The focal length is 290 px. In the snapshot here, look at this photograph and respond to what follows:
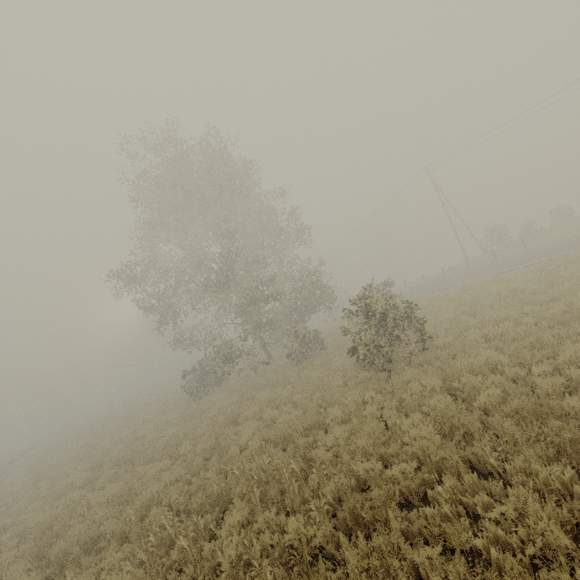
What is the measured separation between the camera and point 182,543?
5.79 m

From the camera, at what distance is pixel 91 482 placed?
13.6 m

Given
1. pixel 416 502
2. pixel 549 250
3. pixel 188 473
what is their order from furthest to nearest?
pixel 549 250 > pixel 188 473 > pixel 416 502

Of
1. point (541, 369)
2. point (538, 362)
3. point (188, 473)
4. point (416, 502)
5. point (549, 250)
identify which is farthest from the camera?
point (549, 250)

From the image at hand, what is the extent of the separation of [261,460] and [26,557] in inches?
280

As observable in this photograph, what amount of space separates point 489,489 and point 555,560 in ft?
4.29

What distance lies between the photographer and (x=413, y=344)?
36.3 ft

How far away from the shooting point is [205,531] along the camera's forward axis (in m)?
6.65

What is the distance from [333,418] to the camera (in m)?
8.77

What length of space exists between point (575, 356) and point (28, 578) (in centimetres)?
1351

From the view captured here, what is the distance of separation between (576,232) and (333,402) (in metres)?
25.7

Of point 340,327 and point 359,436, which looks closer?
point 359,436

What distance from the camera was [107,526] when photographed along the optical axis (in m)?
7.81

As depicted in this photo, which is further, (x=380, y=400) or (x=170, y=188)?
(x=170, y=188)

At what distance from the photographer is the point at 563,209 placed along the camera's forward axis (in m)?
27.7

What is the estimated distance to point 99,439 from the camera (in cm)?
2373

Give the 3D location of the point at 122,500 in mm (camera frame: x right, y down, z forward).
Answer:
(-5468, 6891, 9484)

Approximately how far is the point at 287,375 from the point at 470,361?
37.7ft

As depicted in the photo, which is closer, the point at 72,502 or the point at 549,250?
the point at 72,502
